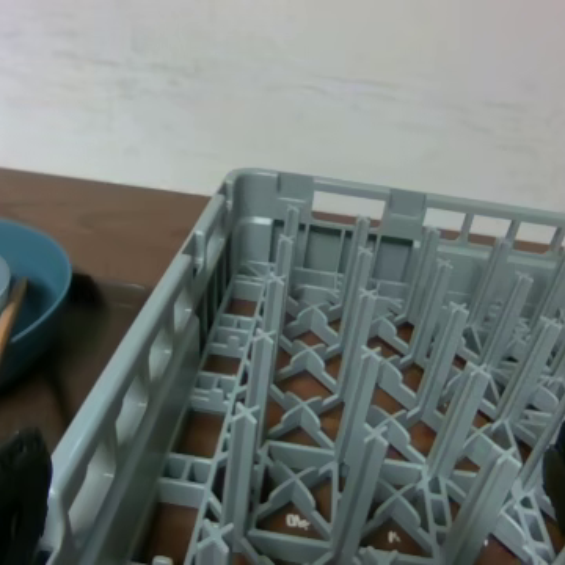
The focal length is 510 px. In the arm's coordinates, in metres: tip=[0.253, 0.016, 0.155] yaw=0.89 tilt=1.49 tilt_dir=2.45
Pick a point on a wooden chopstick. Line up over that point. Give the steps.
Wooden chopstick: pixel (3, 327)
Where the gripper would land: below the picture
Error right in the picture ≈ -0.154 m
Error up in the picture ≈ 0.168 m
Picture right, in the arm's axes = (cos(yaw), sin(yaw)) = (cos(0.89), sin(0.89)) = (0.629, 0.777)
Picture up, in the arm's axes = (-sin(yaw), cos(yaw)) = (-0.777, 0.629)
Move = error right × picture right + error up × picture up = -0.154 × (0.629, 0.777) + 0.168 × (-0.777, 0.629) = (-0.227, -0.014) m
New position = tip + move = (0.253, 0.016) + (-0.227, -0.014) = (0.026, 0.002) m
Length of the move = √((-0.227)² + (-0.014)²) = 0.227 m
Already lined up (within 0.02 m)? 0.227 ≥ 0.02, so no
